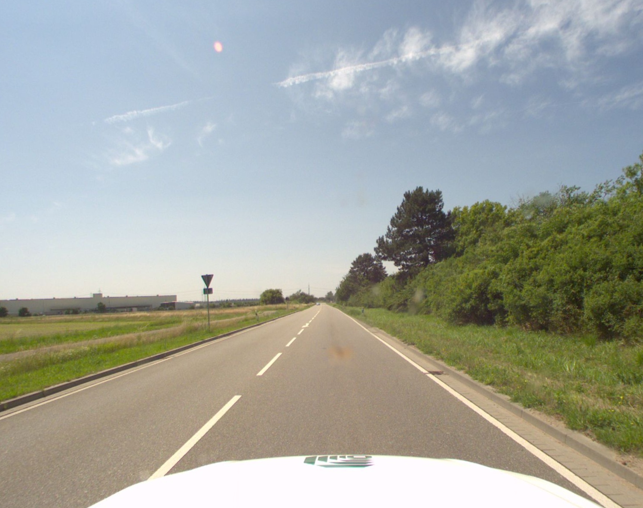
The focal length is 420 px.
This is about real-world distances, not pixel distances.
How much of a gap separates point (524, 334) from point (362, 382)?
27.1 ft

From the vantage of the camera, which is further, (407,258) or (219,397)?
(407,258)

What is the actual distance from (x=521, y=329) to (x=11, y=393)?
1499 cm

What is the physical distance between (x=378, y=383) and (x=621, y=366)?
431 centimetres

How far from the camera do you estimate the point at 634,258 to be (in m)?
11.8

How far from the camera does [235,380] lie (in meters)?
8.36

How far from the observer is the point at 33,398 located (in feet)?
25.7

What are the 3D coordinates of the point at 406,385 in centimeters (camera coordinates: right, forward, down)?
(154, 727, 234)

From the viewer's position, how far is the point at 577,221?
17.9 m

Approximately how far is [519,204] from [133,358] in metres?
22.5

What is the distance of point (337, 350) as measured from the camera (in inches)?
519

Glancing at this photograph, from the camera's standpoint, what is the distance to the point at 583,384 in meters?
6.11

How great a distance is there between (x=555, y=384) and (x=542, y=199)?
69.6ft

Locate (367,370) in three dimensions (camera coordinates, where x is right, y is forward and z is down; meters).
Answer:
(1.03, 9.00, 2.55)

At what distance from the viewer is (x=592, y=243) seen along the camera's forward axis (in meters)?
14.1

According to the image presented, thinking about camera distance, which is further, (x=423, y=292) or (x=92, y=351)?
(x=423, y=292)

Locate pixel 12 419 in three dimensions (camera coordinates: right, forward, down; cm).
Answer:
(-498, 663, 265)

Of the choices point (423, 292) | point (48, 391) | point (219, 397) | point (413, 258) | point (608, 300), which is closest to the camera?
point (219, 397)

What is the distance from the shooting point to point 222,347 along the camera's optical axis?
16.1 m

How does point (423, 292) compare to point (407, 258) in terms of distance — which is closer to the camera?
point (423, 292)

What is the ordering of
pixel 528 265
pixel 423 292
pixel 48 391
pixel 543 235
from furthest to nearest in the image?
1. pixel 423 292
2. pixel 543 235
3. pixel 528 265
4. pixel 48 391

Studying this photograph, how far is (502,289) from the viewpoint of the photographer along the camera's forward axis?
16159 mm

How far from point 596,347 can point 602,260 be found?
3170 millimetres
